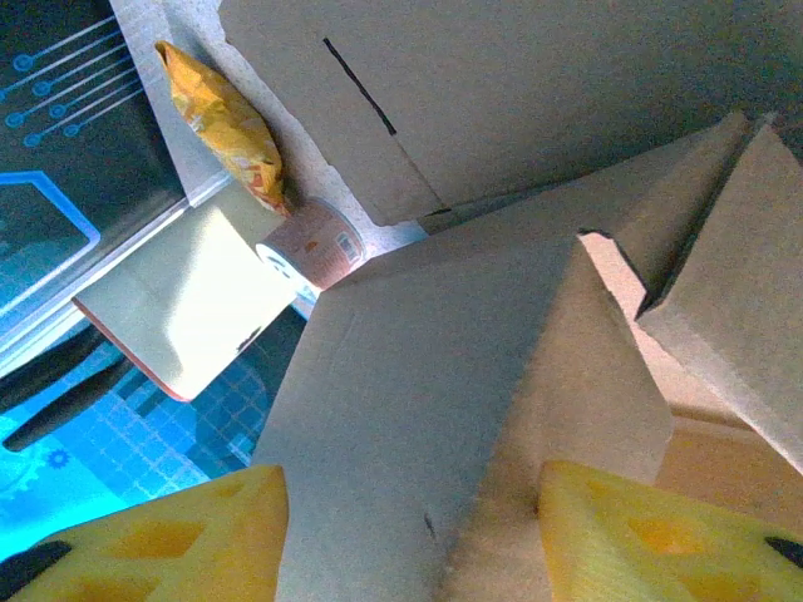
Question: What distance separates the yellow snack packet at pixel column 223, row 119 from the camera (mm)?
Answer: Its depth is about 364 mm.

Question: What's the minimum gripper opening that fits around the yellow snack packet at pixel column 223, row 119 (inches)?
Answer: I'd estimate 1.7 in.

